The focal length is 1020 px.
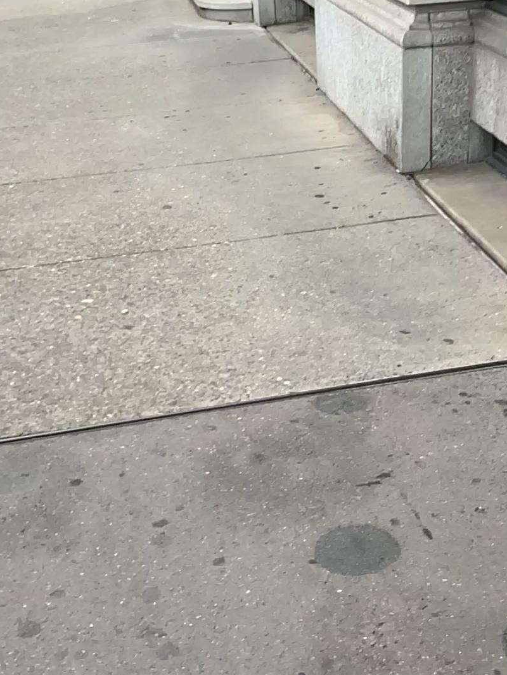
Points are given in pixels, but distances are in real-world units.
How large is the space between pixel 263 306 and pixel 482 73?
1882 mm

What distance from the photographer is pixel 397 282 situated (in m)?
3.48

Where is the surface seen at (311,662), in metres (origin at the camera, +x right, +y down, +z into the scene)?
(0.11, 0.60, 1.89)

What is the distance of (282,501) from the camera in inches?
93.7

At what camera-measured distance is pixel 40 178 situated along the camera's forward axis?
4.83 meters

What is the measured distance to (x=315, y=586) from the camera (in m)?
2.08

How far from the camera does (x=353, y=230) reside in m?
3.95

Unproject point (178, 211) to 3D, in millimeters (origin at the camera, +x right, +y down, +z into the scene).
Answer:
(-316, -533, 4321)

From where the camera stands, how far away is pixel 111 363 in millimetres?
3167

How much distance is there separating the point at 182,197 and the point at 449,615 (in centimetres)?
285

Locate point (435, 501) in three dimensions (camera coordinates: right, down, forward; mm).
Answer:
(417, 376, 2318)

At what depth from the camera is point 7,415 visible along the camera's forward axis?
9.67 feet

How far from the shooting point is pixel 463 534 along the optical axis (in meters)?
2.19

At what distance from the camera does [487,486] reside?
92.5 inches

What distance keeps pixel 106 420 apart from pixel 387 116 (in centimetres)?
243
